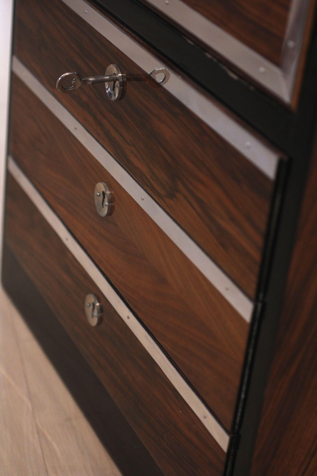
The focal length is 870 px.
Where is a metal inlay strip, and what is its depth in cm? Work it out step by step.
Location: (121, 308)
Edges: (10, 156), (226, 451)
Span in pixels = √((226 − 10)² + (451 − 156)²) = 366 px
Physical span ≈ 31.4 cm
Distance from the camera = focal length × physical span ÷ span in pixels = 870 × 31.4 ÷ 366 = 74.6 cm
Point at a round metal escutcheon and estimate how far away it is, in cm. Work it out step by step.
Location: (103, 199)
Edges: (100, 182), (107, 216)
Span in pixels = √((107 − 100)² + (216 − 182)²) = 35 px
Physical span ≈ 3.0 cm
Distance from the camera = focal length × physical span ÷ span in pixels = 870 × 3.0 ÷ 35 = 74.6 cm
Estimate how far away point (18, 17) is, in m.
0.882
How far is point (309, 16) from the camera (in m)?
0.528
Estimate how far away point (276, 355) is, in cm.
60.3
